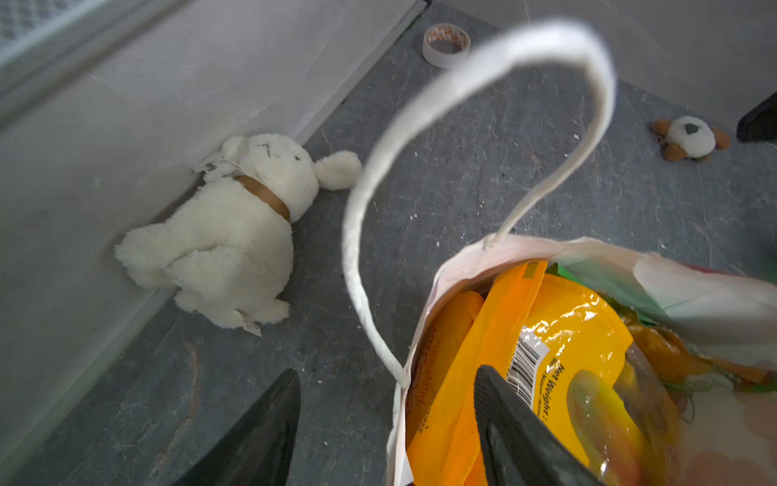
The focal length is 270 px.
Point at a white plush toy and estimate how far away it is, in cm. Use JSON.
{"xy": [219, 250], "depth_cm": 27.2}
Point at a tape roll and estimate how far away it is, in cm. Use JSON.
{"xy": [446, 39], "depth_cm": 55.6}
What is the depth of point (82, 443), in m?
0.29
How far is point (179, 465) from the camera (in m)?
0.29
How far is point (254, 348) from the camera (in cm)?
33.5
